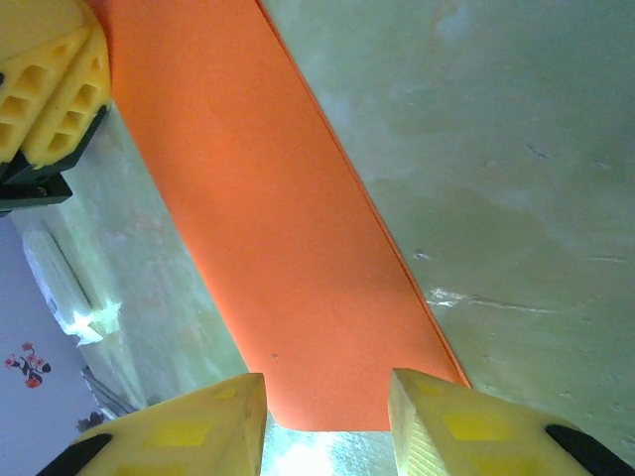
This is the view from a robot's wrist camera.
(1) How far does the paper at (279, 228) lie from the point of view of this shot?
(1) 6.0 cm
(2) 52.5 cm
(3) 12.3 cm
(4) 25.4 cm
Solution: (3) 12.3 cm
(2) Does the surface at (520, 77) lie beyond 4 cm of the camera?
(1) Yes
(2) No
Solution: (1) Yes
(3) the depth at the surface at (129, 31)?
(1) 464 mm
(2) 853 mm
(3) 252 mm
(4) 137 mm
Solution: (4) 137 mm
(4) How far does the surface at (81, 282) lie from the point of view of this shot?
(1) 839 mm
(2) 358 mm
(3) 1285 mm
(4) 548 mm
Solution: (2) 358 mm
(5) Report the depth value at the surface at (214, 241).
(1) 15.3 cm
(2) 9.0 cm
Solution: (1) 15.3 cm
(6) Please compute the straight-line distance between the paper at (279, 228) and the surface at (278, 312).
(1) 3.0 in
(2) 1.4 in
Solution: (2) 1.4 in
